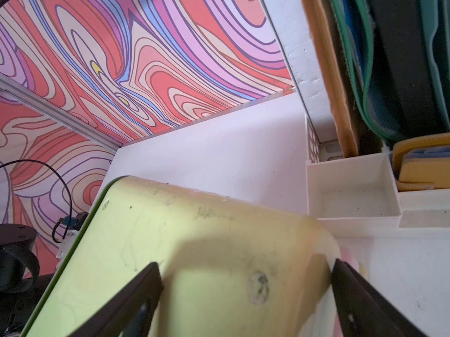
(1) sideways offset the yellow pouch seen at (443, 172) vs gripper
(in cm)
Solution: right 16.5
(2) How far laterally do the gripper fingers have to travel to be aligned with the white divided tray seen at (355, 200) in cm?
Solution: right 14.6
(3) How far in the gripper's pointing direction does the yellow pouch seen at (443, 172) lie beyond the fingertips in cm? Digits only.
Solution: 8.6
(4) How far must you still advance to be level with the white divided tray seen at (355, 200) in cm? Digits only.
Solution: 16.1
